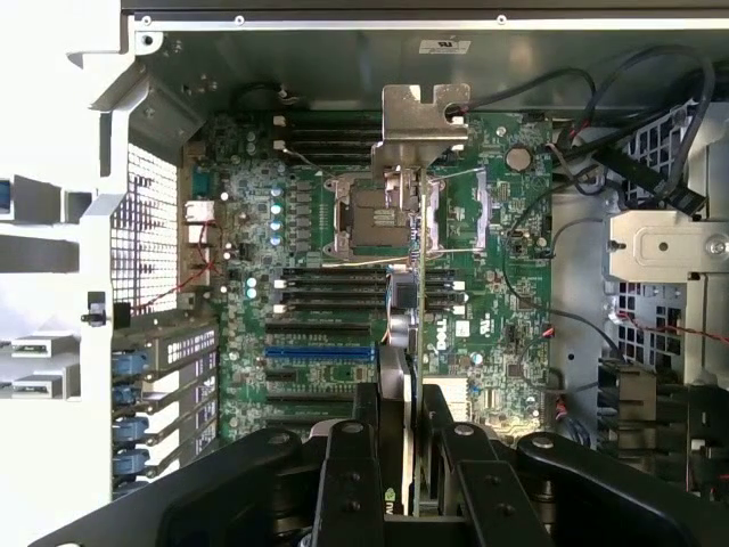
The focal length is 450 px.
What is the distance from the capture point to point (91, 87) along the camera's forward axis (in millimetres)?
241

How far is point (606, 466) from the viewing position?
0.306ft

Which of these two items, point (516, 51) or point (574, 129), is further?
point (574, 129)

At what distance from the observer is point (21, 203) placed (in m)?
0.374

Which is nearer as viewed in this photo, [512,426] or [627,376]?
[627,376]

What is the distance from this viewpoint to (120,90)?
0.246m

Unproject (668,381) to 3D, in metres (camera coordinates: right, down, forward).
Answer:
(0.213, 0.072, 0.310)

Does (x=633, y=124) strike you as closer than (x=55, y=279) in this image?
Yes

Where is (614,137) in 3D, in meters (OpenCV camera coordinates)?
(0.211, -0.119, 0.374)

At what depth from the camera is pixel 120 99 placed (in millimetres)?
251

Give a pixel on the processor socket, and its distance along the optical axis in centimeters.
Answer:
(371,218), 38.2 centimeters

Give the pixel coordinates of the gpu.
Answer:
(417, 302)

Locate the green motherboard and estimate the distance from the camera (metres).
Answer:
(513, 307), 0.381 metres

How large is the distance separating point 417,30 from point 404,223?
0.166m

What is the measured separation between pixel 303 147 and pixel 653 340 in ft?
1.036

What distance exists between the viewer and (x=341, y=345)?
38.5 cm

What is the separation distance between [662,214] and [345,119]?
249 mm

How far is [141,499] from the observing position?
8.0 centimetres

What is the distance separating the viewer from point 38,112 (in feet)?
1.356

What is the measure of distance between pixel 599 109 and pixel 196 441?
0.418 m
